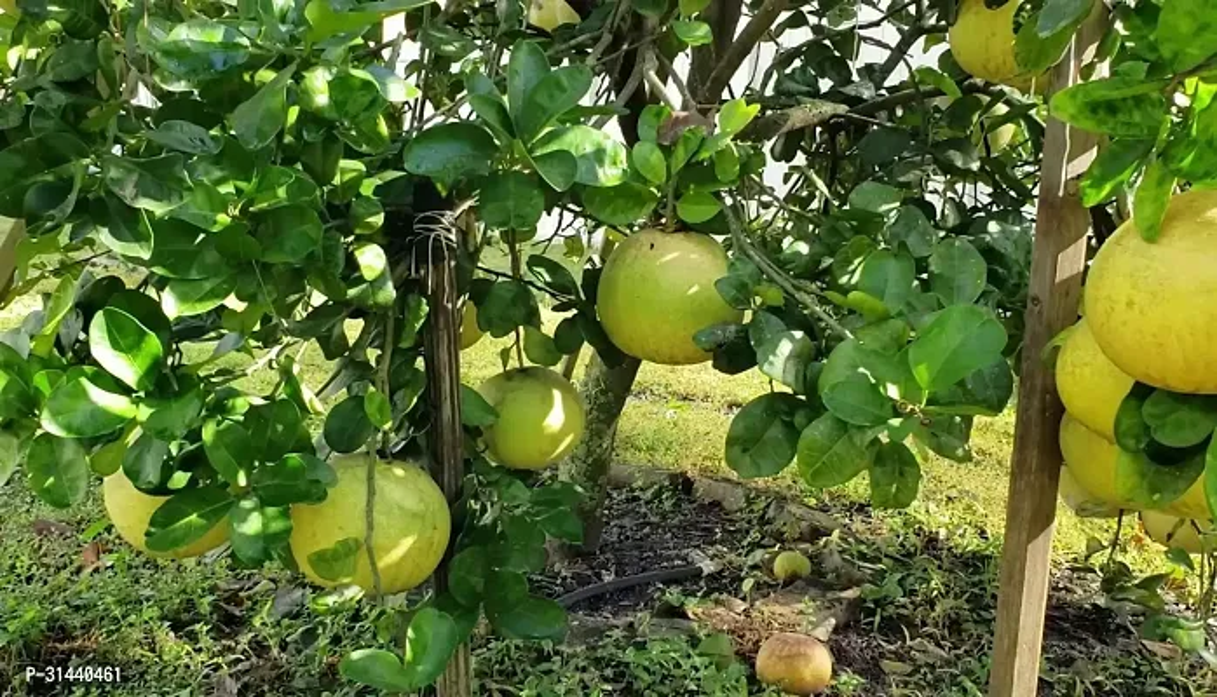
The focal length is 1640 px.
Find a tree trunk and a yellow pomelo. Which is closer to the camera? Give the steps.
Tree trunk: at (598, 441), depth ≈ 275.9 cm
Yellow pomelo: at (393, 525), depth ≈ 156.1 cm
Depths: 156.1 < 275.9
Closer: yellow pomelo
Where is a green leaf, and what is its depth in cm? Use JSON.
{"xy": [1113, 107], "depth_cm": 125.0}
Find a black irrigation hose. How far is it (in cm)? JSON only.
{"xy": [633, 582], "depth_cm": 280.9}
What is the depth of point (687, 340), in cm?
160.8
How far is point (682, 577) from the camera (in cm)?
284.9
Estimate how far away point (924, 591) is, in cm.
279.9
